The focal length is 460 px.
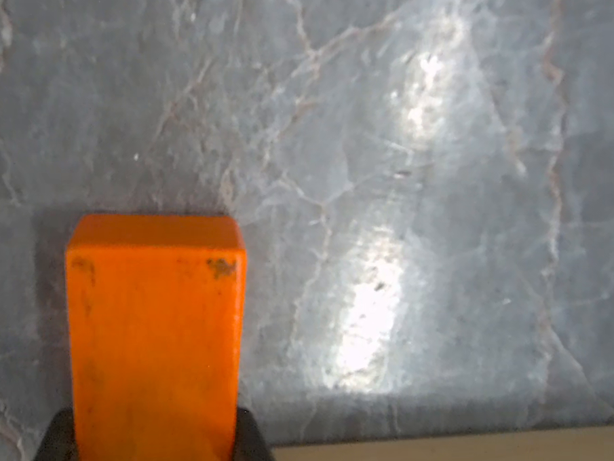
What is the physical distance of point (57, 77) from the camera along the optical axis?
6.8 centimetres

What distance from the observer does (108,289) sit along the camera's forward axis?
67 mm

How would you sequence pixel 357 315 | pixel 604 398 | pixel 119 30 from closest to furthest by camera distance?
pixel 119 30 → pixel 357 315 → pixel 604 398

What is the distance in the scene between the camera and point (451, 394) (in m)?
0.11

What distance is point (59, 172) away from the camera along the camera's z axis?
7.3 cm

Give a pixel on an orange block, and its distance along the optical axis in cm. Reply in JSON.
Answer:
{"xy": [154, 320], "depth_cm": 7.1}

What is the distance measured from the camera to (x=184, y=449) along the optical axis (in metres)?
0.08

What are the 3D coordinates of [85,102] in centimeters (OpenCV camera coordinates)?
(-3.7, -2.1, 7.0)

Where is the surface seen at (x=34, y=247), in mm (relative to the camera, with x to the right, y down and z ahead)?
(-51, 4, 77)

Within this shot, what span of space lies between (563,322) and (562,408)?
0.02m

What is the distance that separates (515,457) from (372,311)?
1.63 inches

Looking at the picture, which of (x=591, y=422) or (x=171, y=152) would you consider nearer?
(x=171, y=152)

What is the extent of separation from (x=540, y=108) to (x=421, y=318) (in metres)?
0.04

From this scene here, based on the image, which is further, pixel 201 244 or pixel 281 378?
pixel 281 378

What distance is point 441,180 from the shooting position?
95mm

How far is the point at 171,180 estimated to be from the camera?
80 mm

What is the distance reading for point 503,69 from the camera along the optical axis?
0.09 m

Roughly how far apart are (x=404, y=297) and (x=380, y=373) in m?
0.02
